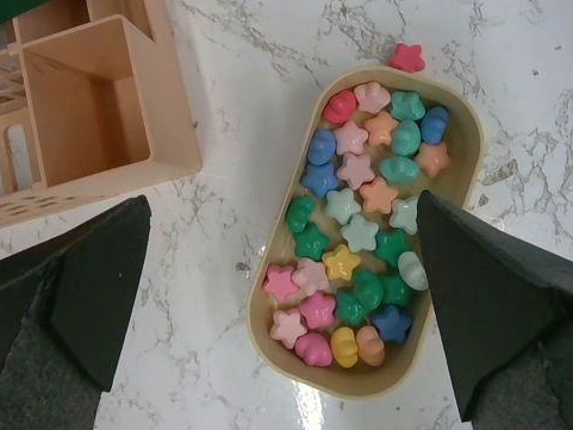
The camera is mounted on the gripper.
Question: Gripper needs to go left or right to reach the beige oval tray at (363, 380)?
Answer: Right, judging by the image.

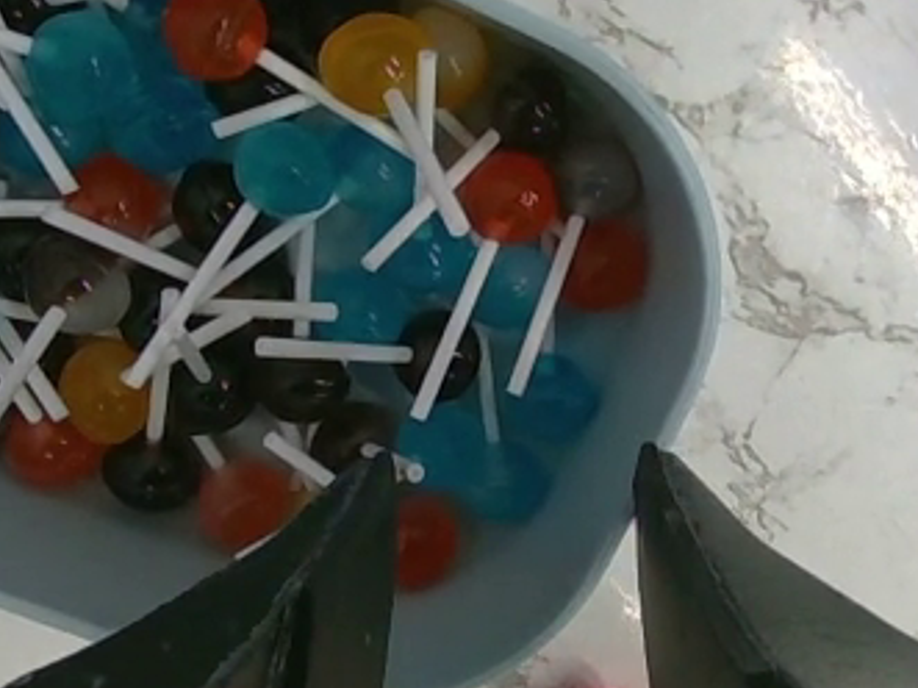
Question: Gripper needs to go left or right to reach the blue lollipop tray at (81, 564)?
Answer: Left, judging by the image.

